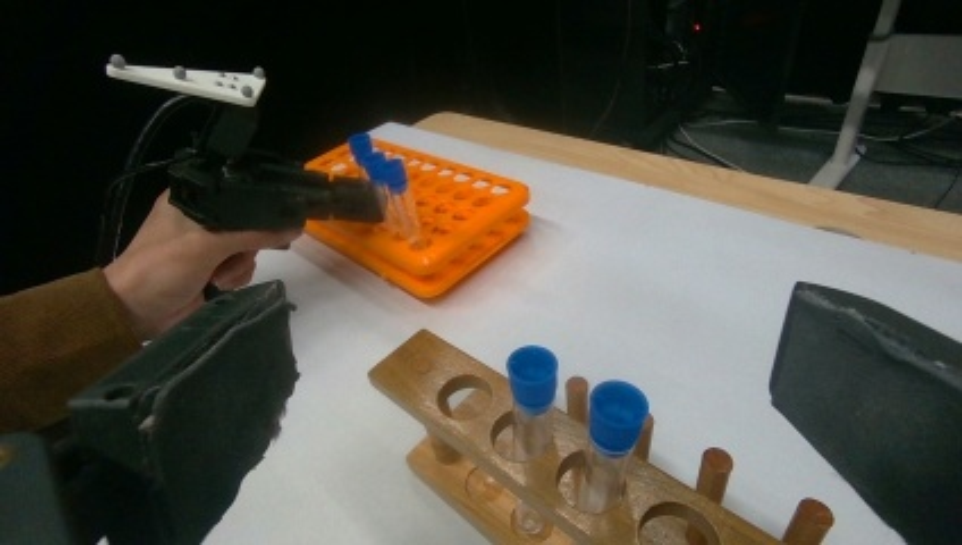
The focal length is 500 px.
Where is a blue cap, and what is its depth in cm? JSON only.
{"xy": [532, 362], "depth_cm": 16.1}
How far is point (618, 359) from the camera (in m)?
0.31
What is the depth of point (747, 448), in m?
0.25
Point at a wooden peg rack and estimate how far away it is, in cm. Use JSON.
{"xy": [466, 437], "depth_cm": 18.7}
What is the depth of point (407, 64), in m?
1.52
